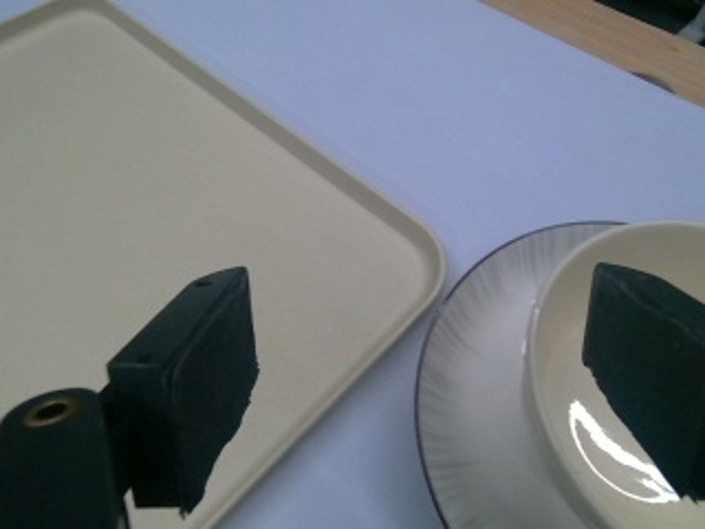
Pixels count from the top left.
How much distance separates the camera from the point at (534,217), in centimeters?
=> 26.6 centimeters
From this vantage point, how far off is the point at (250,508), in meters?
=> 0.197 meters
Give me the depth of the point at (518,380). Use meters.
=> 0.207 meters
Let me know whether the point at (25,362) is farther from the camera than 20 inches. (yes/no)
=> no
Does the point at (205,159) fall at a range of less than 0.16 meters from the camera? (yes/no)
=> no
